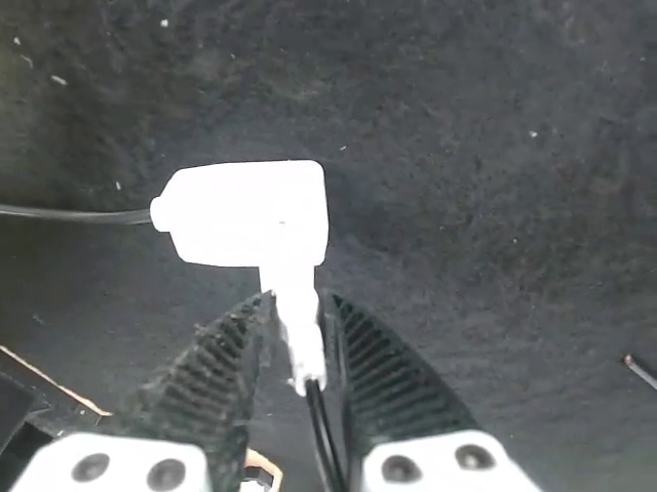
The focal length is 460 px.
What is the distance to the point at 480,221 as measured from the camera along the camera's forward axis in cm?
14.7

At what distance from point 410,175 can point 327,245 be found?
39 millimetres

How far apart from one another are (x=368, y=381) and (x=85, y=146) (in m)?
0.12

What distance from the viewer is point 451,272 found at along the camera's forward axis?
0.530ft

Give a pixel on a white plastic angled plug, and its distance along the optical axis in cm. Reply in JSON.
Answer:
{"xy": [246, 211], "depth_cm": 13.2}

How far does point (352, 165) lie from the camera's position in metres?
0.14

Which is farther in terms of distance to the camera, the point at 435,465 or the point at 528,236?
the point at 528,236

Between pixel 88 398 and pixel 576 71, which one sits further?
pixel 88 398

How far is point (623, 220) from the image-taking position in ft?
0.46

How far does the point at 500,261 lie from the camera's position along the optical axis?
156 millimetres

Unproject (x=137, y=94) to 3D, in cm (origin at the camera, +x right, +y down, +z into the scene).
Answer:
(-5.4, -4.2, 13.5)

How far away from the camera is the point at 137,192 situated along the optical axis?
0.16m

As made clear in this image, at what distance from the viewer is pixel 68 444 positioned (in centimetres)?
7.8

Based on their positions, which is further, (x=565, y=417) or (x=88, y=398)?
(x=88, y=398)

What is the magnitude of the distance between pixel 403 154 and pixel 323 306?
50 mm

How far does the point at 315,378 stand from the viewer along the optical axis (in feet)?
0.40

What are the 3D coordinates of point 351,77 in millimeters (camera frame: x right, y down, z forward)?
(8, -43, 124)

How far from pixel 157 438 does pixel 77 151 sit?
10.7 centimetres
